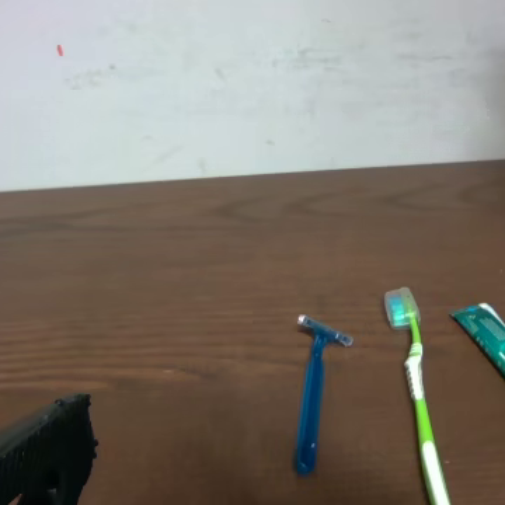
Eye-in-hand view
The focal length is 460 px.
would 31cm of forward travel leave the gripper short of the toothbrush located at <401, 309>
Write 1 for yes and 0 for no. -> 0
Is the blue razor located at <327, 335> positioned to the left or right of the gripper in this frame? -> Right, I think.
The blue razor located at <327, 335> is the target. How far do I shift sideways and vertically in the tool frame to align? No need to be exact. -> Go 2cm right and 14cm down.
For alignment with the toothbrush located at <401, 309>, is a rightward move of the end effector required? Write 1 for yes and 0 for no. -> 1
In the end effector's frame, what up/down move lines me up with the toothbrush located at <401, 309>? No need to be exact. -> Move the gripper 12cm down.
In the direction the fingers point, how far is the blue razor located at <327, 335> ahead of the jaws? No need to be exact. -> Around 21cm forward.
